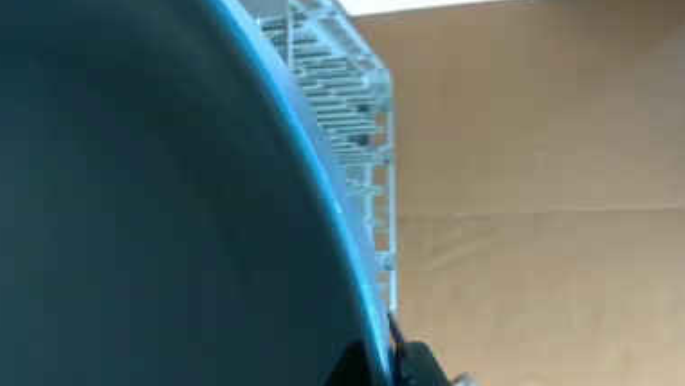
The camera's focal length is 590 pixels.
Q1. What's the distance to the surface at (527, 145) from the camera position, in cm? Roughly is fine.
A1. 108 cm

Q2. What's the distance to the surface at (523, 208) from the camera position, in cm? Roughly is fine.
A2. 108 cm

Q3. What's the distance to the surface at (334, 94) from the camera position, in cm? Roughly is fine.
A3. 92 cm

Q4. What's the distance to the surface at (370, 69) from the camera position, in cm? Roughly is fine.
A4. 100 cm

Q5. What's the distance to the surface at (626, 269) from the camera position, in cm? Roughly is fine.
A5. 103 cm

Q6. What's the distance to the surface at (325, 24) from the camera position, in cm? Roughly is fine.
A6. 78 cm

